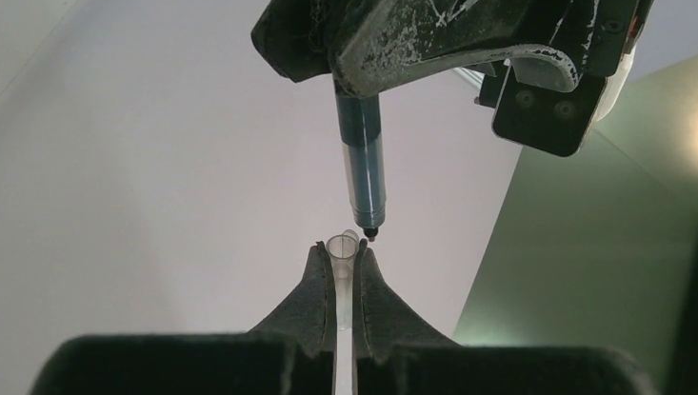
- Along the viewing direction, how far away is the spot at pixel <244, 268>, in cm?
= 76.4
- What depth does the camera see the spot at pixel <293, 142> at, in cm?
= 82.5
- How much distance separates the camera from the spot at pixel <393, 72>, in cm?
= 8.7
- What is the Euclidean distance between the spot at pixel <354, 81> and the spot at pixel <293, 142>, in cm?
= 75.9
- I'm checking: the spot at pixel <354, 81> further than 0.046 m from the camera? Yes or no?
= Yes
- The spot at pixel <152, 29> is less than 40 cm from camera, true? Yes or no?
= No
